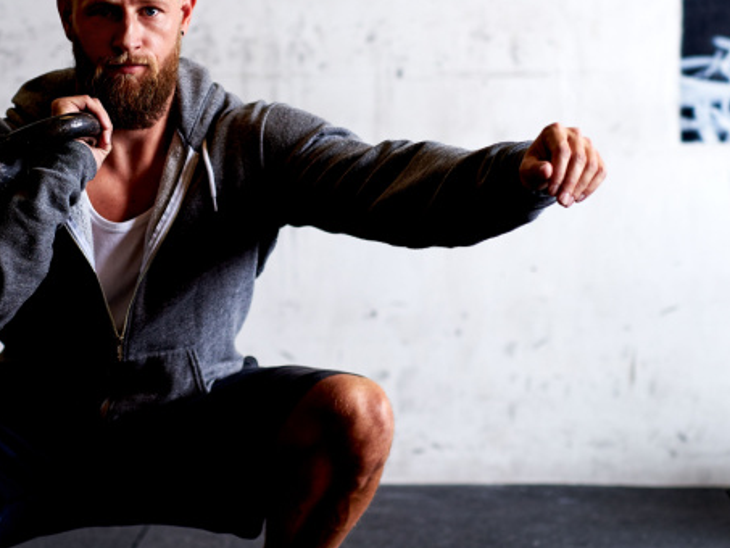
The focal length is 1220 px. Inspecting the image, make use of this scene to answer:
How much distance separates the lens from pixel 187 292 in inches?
83.4

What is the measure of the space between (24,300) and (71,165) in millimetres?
231

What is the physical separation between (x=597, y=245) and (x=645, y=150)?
29cm

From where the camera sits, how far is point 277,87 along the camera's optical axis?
339 cm

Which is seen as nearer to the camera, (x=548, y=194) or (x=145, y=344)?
(x=548, y=194)

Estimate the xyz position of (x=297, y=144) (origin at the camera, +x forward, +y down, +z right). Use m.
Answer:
(2.13, -0.23, -0.12)

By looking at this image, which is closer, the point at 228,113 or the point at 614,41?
the point at 228,113

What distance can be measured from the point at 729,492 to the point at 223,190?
191cm

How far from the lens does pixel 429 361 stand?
346cm

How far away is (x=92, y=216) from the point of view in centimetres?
213

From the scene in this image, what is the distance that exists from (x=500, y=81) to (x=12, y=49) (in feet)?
4.45

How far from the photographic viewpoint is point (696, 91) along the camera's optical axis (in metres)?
3.30

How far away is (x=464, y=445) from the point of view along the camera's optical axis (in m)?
3.47

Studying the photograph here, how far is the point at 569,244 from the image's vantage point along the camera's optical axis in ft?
11.1

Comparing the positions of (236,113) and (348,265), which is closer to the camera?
(236,113)

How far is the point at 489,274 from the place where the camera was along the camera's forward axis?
3410 mm

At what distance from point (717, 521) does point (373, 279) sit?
1.12 meters

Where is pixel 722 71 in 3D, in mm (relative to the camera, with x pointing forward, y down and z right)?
(3289, -547, 968)

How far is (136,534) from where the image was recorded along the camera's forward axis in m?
3.01

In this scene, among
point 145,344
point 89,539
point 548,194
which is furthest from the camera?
point 89,539

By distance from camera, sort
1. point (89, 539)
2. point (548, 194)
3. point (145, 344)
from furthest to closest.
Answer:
point (89, 539) → point (145, 344) → point (548, 194)

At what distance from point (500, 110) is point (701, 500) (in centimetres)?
119

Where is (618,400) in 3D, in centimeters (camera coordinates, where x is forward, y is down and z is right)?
(343, 36, 71)
